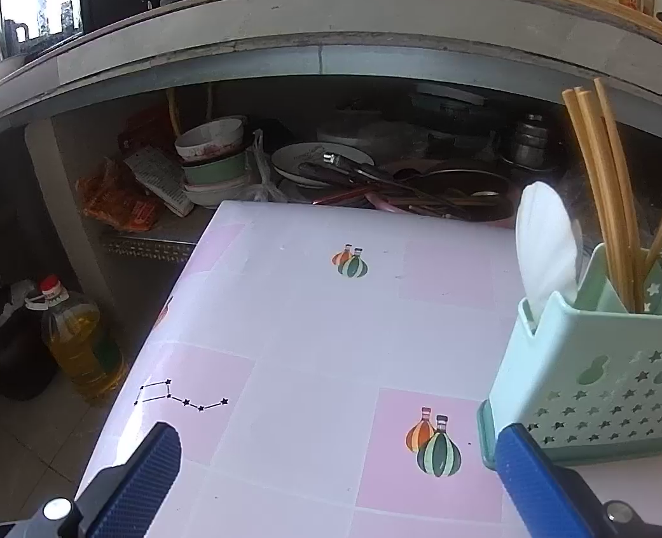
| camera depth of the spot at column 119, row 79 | 0.472 m |
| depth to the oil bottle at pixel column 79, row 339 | 0.714 m |
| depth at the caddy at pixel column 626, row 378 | 0.160 m |
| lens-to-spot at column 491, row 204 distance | 0.634 m |
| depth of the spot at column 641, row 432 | 0.192 m |
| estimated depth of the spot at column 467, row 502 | 0.204 m |
